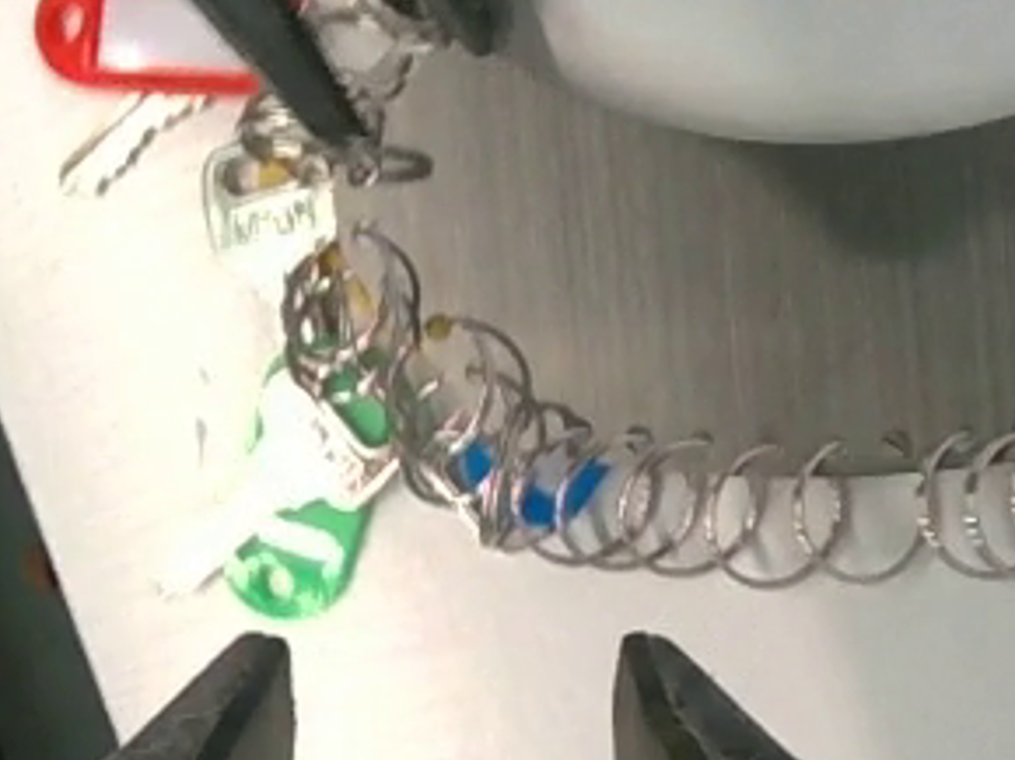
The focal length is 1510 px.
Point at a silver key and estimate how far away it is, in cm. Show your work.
Position in the image: (152, 117)
Edges: (64, 191), (176, 95)
Size in the image = √((176 − 64)² + (191 − 95)²) = 148 px
Real size ≈ 2.6 cm
Depth = focal length × real size ÷ size in the image = 1510 × 2.6 ÷ 148 = 26.5 cm
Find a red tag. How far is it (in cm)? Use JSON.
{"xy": [120, 29], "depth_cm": 25.7}
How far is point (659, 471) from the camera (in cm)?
24.1
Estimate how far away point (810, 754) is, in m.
0.238
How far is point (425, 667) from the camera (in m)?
0.252
